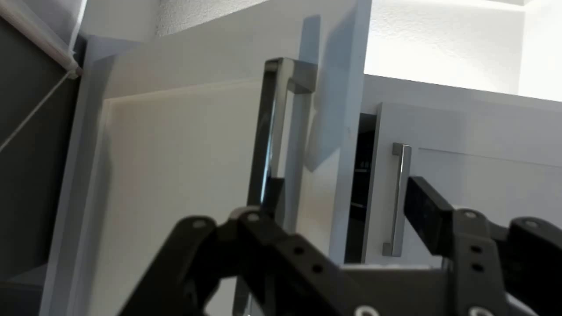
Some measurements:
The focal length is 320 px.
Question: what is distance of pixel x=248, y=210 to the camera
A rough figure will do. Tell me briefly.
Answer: In camera coordinates, pixel x=248, y=210 has a depth of 5 inches.

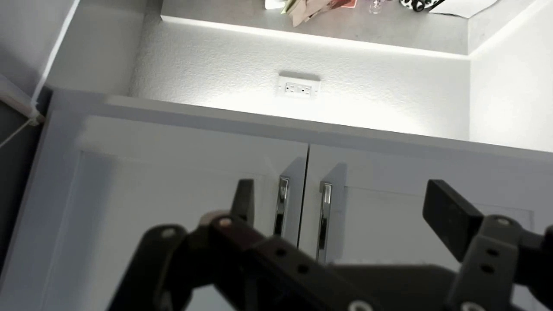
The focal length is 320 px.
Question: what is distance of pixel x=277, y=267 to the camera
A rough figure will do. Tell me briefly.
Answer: In camera coordinates, pixel x=277, y=267 has a depth of 3 inches.

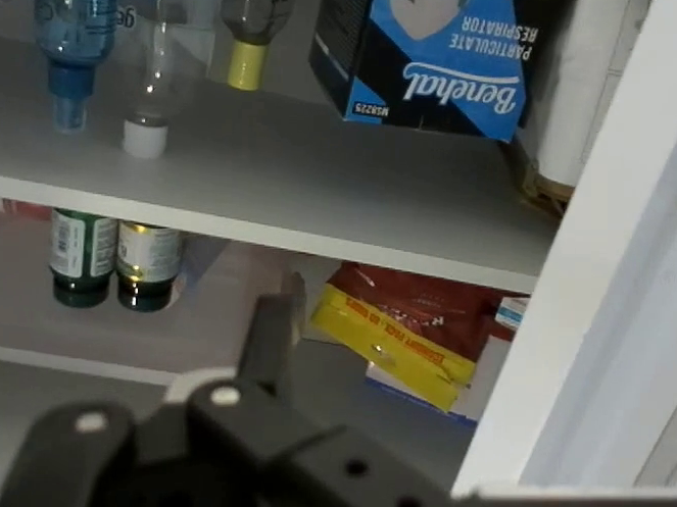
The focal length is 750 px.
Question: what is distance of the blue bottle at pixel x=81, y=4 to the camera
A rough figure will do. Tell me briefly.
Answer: In camera coordinates, the blue bottle at pixel x=81, y=4 has a depth of 17 inches.

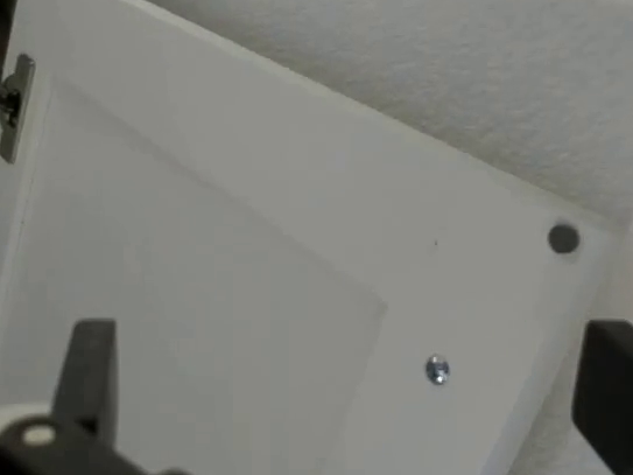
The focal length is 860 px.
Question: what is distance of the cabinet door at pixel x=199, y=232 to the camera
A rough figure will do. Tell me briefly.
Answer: In camera coordinates, the cabinet door at pixel x=199, y=232 has a depth of 15 inches.

